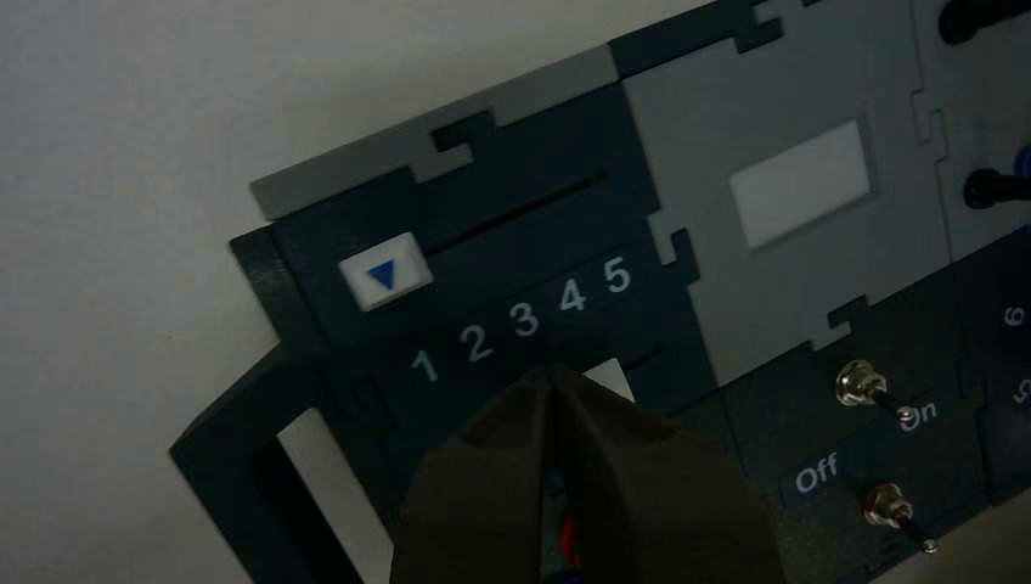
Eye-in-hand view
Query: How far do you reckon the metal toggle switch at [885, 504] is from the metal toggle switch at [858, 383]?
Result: 52 mm.
